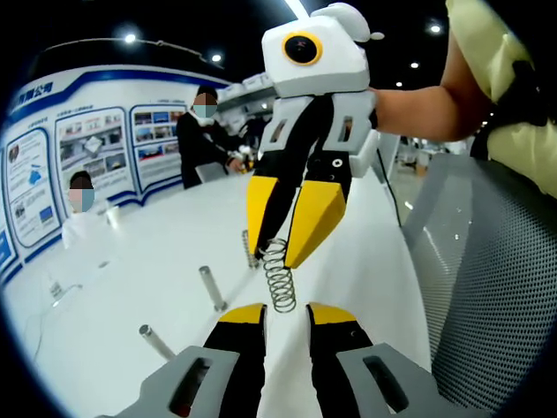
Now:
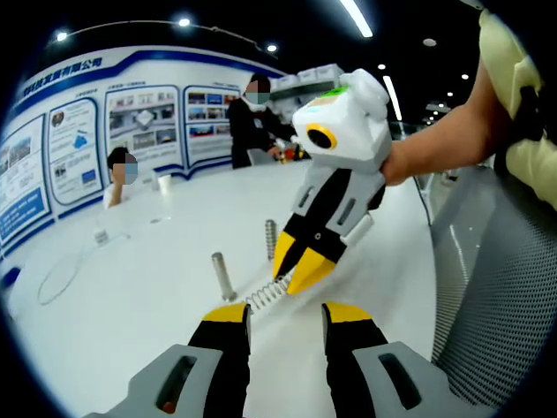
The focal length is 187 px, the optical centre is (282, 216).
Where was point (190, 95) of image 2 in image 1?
[136, 115]
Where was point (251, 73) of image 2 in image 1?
[197, 86]
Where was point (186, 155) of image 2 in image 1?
[138, 180]
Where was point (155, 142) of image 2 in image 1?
[106, 170]
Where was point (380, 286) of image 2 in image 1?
hidden
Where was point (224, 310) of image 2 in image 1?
on the gripper
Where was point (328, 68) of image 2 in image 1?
hidden
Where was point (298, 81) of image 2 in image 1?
[244, 89]
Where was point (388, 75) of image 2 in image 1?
hidden
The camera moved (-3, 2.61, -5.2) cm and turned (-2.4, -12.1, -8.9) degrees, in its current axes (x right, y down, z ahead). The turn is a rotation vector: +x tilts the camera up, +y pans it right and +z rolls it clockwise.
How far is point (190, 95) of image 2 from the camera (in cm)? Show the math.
Same point in image 1: (136, 115)
Lens distortion: too large to triangulate
Depth ≈ 181.0 cm
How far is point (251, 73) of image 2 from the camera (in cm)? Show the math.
Same point in image 1: (197, 86)
Lens distortion: too large to triangulate
Depth ≈ 242.7 cm
